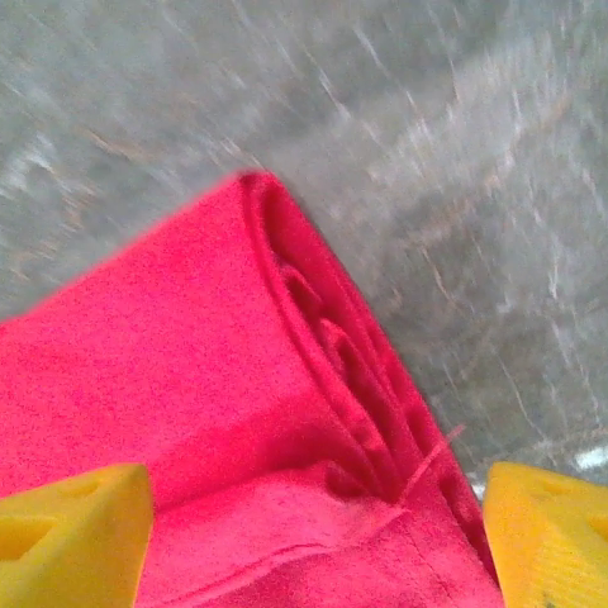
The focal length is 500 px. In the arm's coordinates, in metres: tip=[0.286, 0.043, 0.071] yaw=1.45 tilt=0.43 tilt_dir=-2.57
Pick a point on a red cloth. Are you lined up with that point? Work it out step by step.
Red cloth: pixel (218, 357)
Spot straight below the gripper: (362, 410)
Gap right in the image ≈ -0.041 m
Gap up in the image ≈ 0.013 m
Image right, in the arm's axes = (cos(yaw), sin(yaw)) = (cos(1.45), sin(1.45)) = (0.121, 0.993)
Image up, in the arm's axes = (-sin(yaw), cos(yaw)) = (-0.993, 0.121)
Move = gap right × image right + gap up × image up = -0.041 × (0.121, 0.993) + 0.013 × (-0.993, 0.121) = (-0.018, -0.039) m
Target = tip + move = (0.286, 0.043) + (-0.018, -0.039) = (0.268, 0.004) m
Distance to move = √((-0.018)² + (-0.039)²) = 0.043 m
Lined up (within 0.02 m)? 0.043 ≥ 0.02, so no
